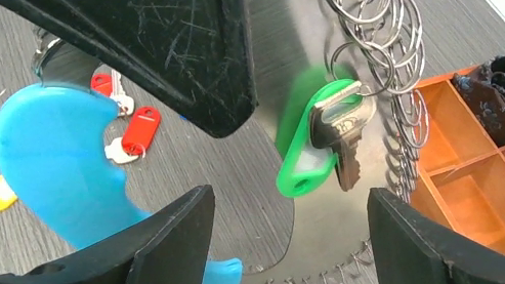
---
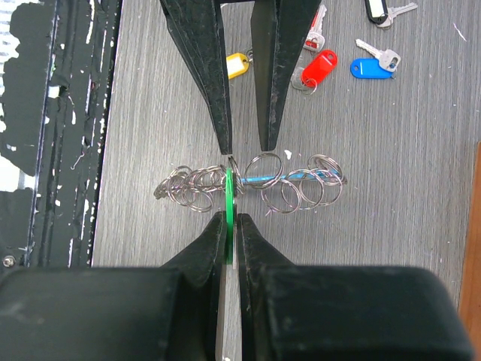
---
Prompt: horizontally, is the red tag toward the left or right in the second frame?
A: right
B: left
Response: A

